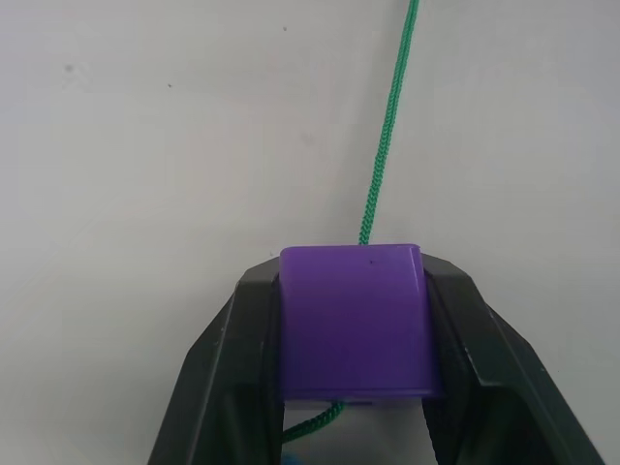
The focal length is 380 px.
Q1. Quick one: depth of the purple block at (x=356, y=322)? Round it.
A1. I'd estimate 0.07 metres.

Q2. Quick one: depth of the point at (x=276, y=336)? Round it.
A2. I'd estimate 0.07 metres.

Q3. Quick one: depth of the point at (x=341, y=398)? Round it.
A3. I'd estimate 0.07 metres.

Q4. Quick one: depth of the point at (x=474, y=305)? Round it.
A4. I'd estimate 0.07 metres.

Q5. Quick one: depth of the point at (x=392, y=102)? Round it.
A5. I'd estimate 0.12 metres.

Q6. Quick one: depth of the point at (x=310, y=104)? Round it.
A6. I'd estimate 0.12 metres.

